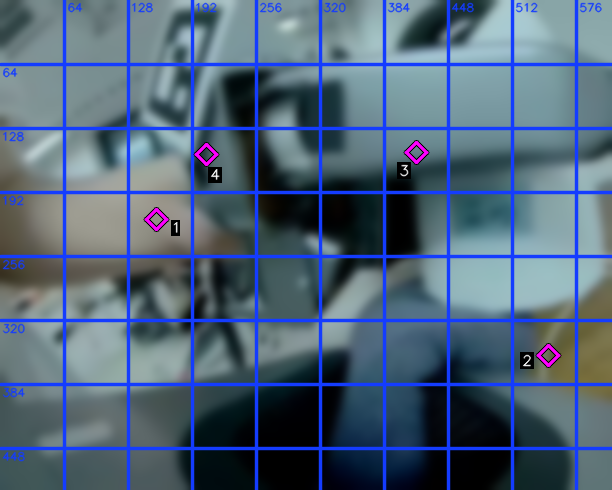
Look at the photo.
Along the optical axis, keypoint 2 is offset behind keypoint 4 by 9.9 centimetres.
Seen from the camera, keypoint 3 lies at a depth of 7.1 centimetres.
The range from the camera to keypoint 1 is 16.3 centimetres.
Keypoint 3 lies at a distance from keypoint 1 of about 15.0 centimetres.
